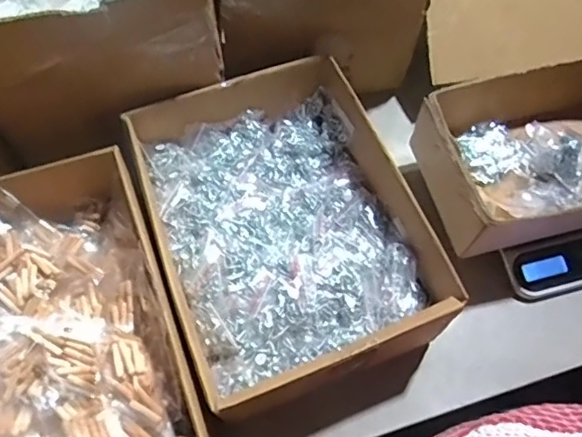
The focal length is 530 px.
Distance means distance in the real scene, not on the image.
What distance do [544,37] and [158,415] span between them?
0.649m

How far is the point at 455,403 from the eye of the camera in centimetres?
54.4

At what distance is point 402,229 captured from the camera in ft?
1.775

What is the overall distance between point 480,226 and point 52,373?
405mm

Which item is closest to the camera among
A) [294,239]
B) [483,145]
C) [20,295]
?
[20,295]

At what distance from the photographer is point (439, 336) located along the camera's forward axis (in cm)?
55.6

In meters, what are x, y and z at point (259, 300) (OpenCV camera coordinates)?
(-0.030, 0.078, 0.504)

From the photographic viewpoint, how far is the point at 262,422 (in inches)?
20.72

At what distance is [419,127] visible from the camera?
1.983ft

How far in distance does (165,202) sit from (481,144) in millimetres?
367

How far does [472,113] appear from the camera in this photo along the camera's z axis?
0.632 m

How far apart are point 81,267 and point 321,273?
0.235 meters

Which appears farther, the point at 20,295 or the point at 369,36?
the point at 369,36

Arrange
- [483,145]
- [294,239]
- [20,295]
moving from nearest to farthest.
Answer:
1. [20,295]
2. [294,239]
3. [483,145]

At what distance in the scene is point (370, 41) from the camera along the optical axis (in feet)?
2.139

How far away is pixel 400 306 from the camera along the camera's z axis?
0.518 m

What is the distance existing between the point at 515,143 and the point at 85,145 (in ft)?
1.621

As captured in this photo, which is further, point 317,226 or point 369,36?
point 369,36

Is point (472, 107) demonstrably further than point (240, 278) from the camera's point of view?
Yes

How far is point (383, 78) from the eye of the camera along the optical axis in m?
0.701

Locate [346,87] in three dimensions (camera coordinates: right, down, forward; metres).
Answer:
(0.059, -0.139, 0.571)

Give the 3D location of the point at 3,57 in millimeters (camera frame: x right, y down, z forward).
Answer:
(-256, -143, 475)

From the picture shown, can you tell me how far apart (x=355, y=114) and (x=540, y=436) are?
0.357 m
